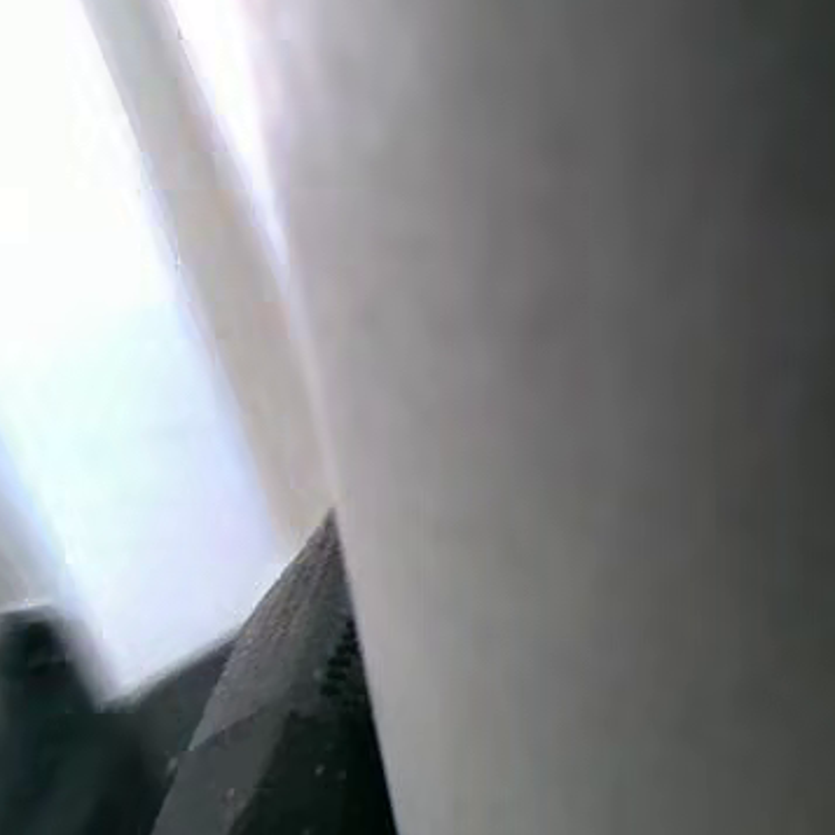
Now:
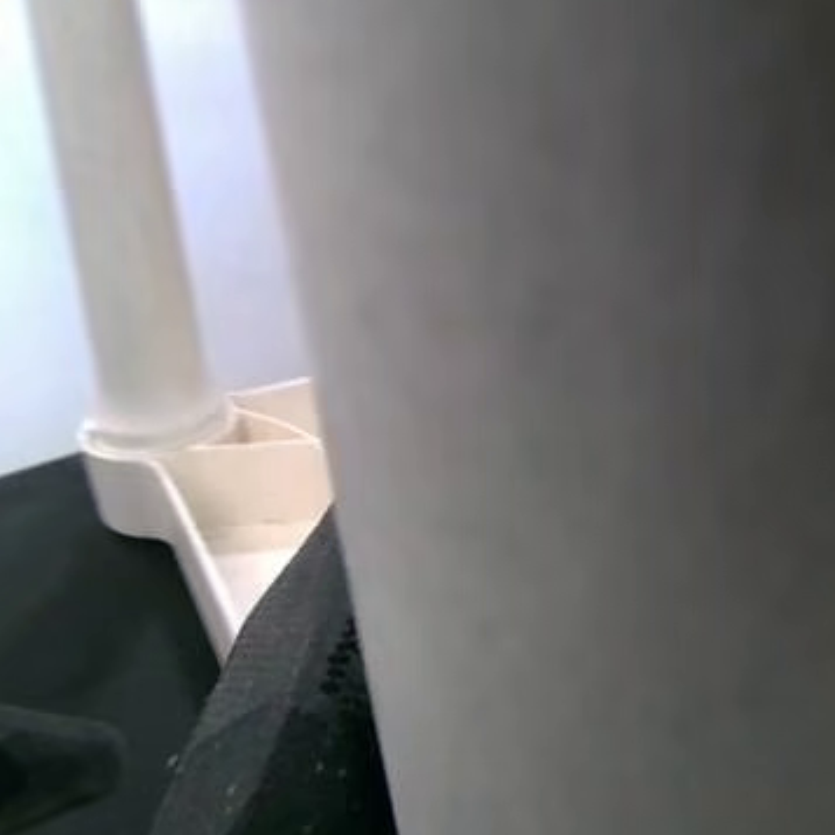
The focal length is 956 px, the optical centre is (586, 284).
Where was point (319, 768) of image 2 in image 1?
on the gripper
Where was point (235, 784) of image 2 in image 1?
on the gripper
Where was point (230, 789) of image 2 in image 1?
on the gripper
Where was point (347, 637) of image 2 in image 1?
on the gripper
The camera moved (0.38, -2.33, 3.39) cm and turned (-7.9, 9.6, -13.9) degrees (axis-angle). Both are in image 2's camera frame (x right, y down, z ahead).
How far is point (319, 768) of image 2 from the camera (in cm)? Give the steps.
In image 1: it moves with the camera, so can't triangulate
Depth by eye ≈ 6.2 cm
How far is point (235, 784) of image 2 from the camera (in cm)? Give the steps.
In image 1: it moves with the camera, so can't triangulate
Depth by eye ≈ 6.0 cm
